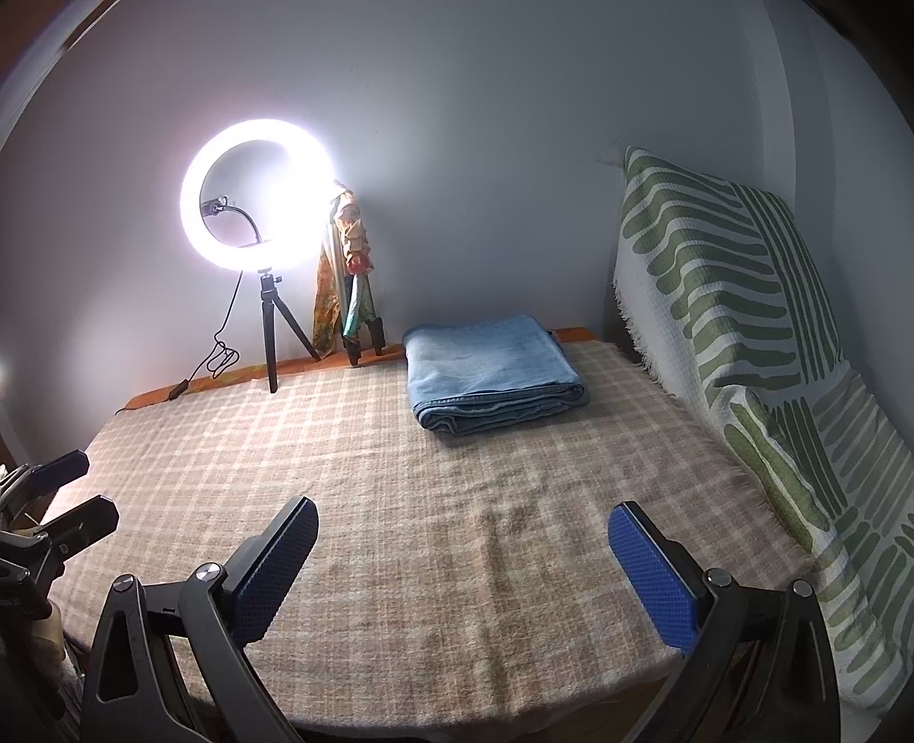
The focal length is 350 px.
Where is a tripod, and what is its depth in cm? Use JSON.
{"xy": [271, 300], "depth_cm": 54.4}
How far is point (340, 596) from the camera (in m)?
0.254
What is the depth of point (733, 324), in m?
0.400
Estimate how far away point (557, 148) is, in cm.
52.3
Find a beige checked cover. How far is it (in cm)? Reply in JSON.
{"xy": [461, 594], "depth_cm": 25.3}
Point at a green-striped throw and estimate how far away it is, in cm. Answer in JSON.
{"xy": [721, 298], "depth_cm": 41.2}
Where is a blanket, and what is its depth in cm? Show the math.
Position in the image: (502, 372)
Edges: (407, 383), (571, 367)
Apparent span = √((571 − 407)² + (383 − 367)²) = 165 px
Real span ≈ 23.0 cm
Depth = focal length × real span ÷ apparent span = 350 × 23.0 ÷ 165 = 48.8 cm
